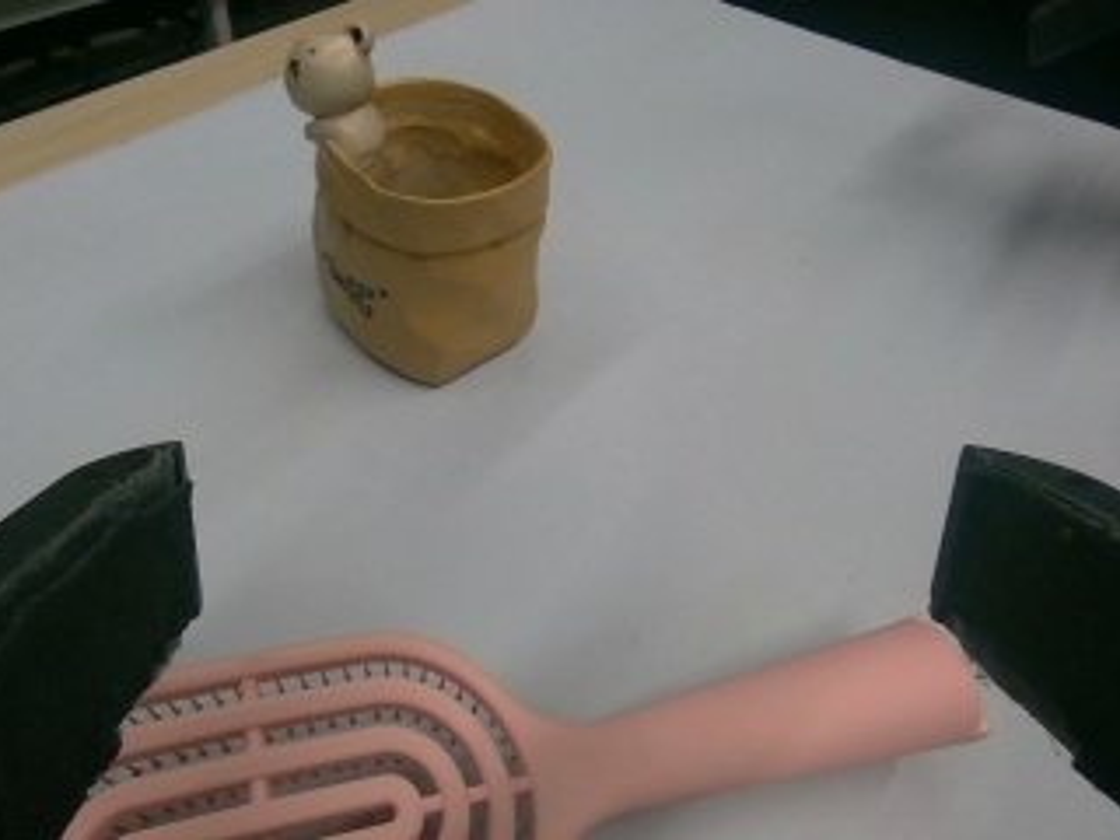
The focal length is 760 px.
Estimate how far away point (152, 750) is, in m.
0.156
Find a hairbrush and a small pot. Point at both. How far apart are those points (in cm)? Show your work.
Hairbrush: pixel (456, 743), depth ≈ 17.0 cm
Small pot: pixel (435, 236), depth ≈ 22.4 cm
Offset across the image ≈ 12.7 cm
Depth offset = 22.4 − 17.0 = 5.4 cm
Total distance = √(offset across the image² + depth offset²) = √(12.7² + 5.4²) = 13.8 cm
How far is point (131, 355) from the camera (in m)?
0.277
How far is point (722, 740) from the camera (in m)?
0.174
